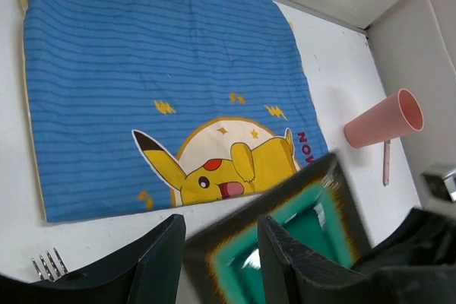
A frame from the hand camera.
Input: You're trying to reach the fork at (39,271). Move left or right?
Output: Left, judging by the image.
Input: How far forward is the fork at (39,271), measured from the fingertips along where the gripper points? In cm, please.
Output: It's 3.4 centimeters.
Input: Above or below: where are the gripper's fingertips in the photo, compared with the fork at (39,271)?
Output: In the photo, the gripper's fingertips are above the fork at (39,271).
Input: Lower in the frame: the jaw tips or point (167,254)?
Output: In the frame, point (167,254) appears lower than the jaw tips.
